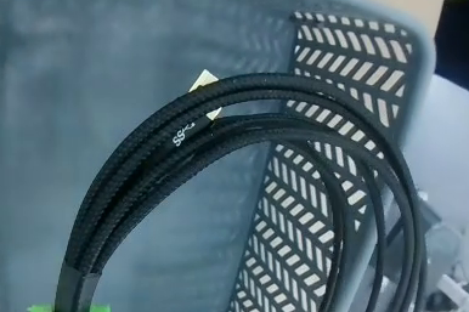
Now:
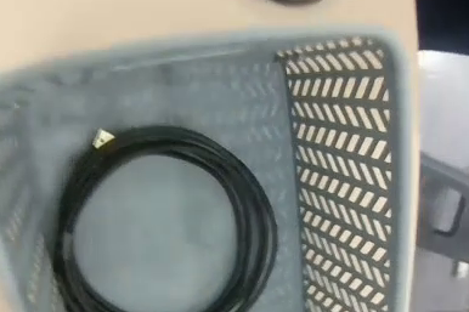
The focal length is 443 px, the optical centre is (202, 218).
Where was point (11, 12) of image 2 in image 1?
out of view
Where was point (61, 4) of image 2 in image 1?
out of view
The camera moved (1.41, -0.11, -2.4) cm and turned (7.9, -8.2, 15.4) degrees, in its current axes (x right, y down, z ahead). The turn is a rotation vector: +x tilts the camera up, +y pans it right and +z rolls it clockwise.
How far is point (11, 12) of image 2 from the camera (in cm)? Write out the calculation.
In image 1: out of view, so can't triangulate
Depth by eye ≈ 28.1 cm
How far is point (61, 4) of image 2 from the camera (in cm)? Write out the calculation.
In image 1: out of view, so can't triangulate
Depth by eye ≈ 28.9 cm
